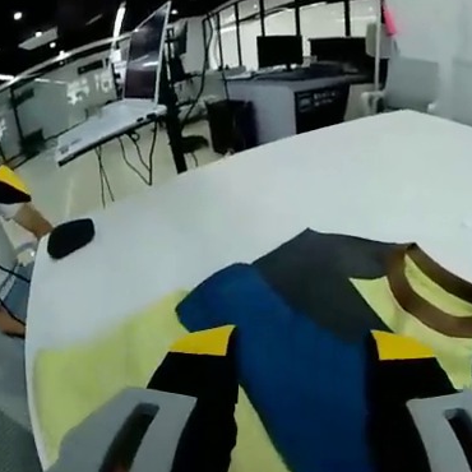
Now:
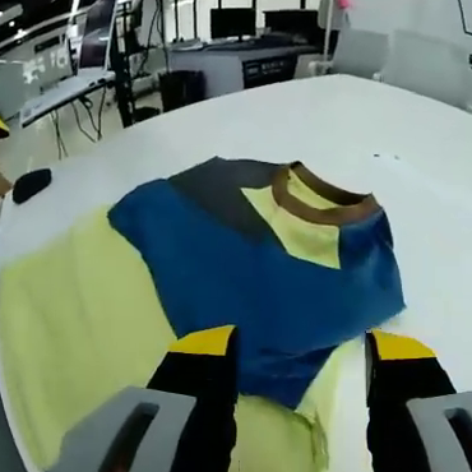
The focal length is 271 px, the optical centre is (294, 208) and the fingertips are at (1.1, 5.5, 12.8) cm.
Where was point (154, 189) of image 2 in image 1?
[238, 278]
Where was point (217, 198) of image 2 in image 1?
[323, 293]
